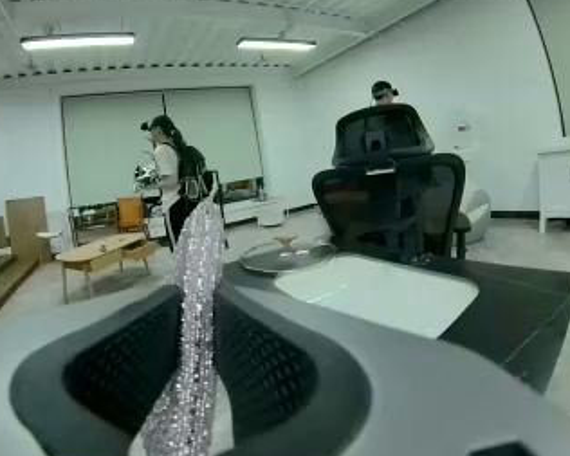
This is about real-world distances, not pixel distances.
Measure the straight-line distance from pixel x=118, y=271 to pixel x=446, y=199. Roughly is fine.
approx. 319 centimeters
Work out how far pixel x=118, y=271 is from the camera's viewpoint. Roughly is fine.
approx. 285 centimeters
In terms of distance from the camera, does pixel x=27, y=161 exceed pixel x=65, y=58? Answer yes or no.
yes
Which one is more in the foreground, pixel x=67, y=6 or pixel x=226, y=74?
pixel x=67, y=6
Estimate depth: pixel x=446, y=199. Roughly is fine.
approx. 91 centimeters
Can you tell how far pixel x=78, y=136 is from the camera? Roughly is fine.
approx. 326 centimeters
Between pixel x=226, y=74 and pixel x=78, y=136, what's the distance? Roughly is fine.
approx. 290 centimeters
